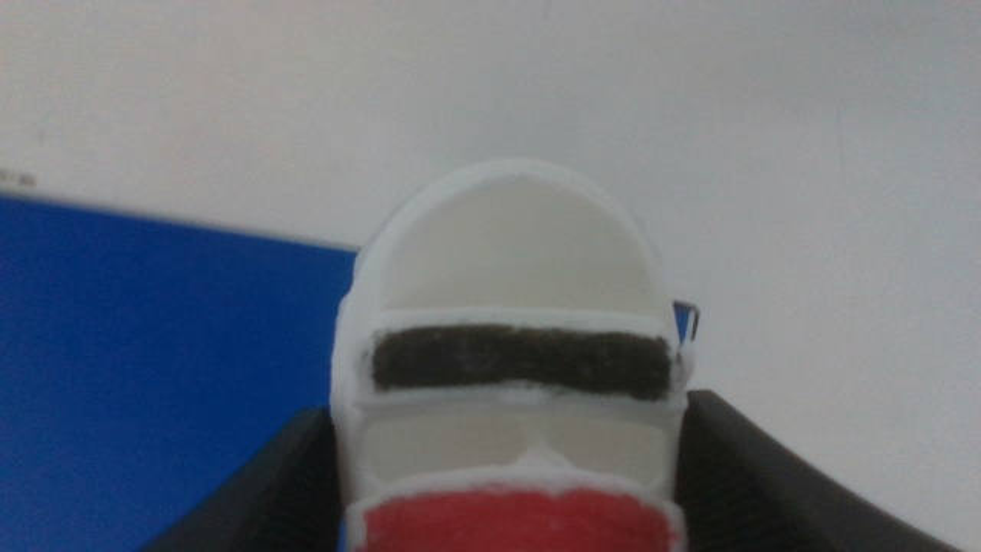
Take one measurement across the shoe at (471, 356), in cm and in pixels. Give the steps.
Actual size ≈ 11.4 cm
Endpoints: (331, 356), (692, 356)
Size in the image = 692 - 331 = 361 px
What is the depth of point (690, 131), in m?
0.233
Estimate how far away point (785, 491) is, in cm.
8.5
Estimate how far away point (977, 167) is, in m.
0.257
